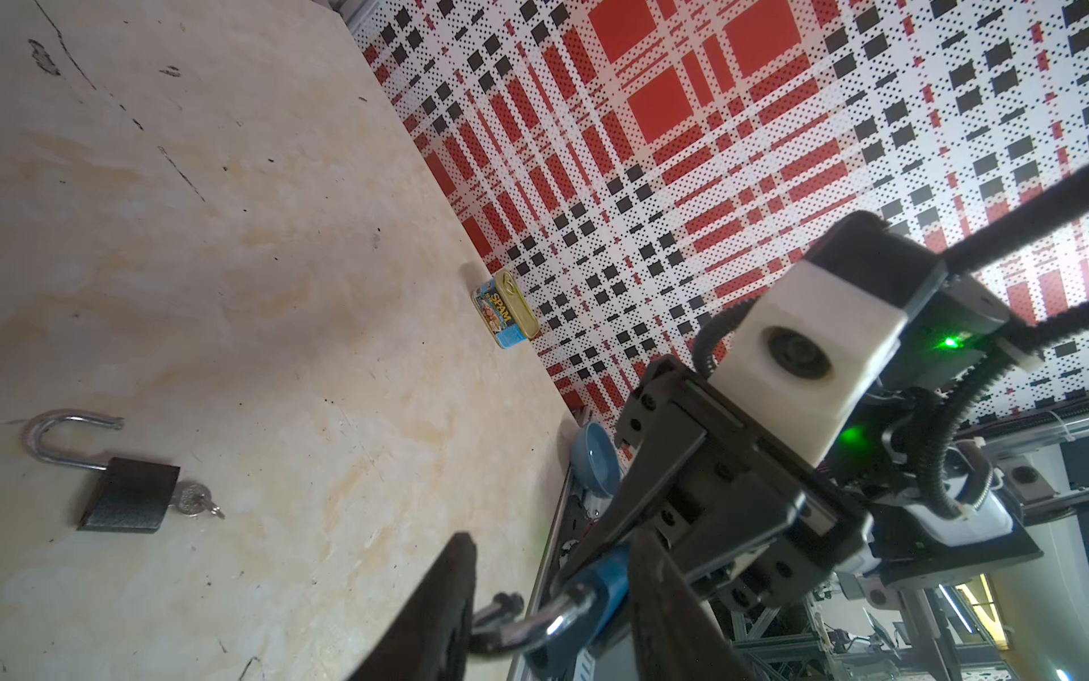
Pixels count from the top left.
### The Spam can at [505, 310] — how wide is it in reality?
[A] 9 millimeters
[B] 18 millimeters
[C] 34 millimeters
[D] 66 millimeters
[D] 66 millimeters

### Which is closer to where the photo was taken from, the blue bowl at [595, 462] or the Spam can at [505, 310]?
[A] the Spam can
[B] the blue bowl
[A] the Spam can

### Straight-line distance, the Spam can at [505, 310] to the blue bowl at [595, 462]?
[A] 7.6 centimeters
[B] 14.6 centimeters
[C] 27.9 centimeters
[C] 27.9 centimeters

